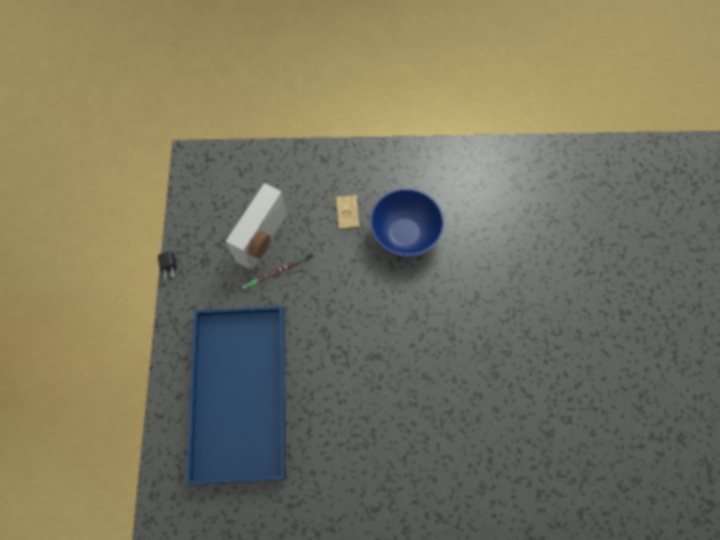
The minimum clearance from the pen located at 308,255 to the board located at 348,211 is 7 centimetres.
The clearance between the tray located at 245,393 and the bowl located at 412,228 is 20 centimetres.
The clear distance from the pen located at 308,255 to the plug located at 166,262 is 12 centimetres.
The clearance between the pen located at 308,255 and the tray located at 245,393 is 4 centimetres.
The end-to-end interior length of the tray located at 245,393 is 27 centimetres.
